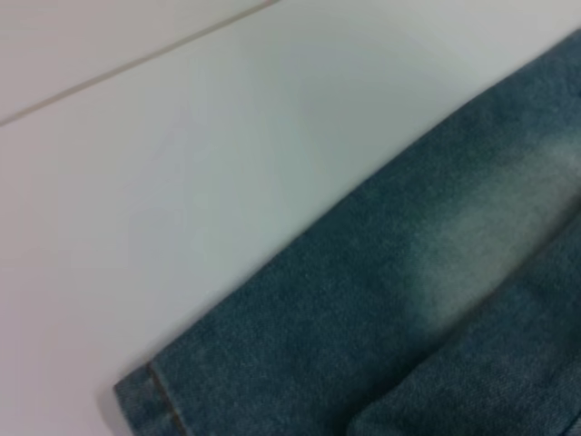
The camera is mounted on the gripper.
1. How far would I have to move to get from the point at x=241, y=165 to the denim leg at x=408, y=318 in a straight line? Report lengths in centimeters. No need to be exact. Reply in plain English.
Straight-line distance, the point at x=241, y=165 to the denim leg at x=408, y=318: 10 centimeters.
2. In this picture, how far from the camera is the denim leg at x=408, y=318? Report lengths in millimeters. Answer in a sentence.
In camera coordinates, the denim leg at x=408, y=318 has a depth of 236 millimeters.
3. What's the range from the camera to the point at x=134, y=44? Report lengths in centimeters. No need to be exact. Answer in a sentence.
The distance between the lens and the point at x=134, y=44 is 30 centimeters.
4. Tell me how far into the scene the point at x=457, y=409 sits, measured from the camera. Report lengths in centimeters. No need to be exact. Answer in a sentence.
Measured from the camera, the point at x=457, y=409 is 22 centimeters away.
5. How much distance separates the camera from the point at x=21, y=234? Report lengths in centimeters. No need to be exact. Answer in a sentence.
Seen from the camera, the point at x=21, y=234 lies at a depth of 24 centimeters.
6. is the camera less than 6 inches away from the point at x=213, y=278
No
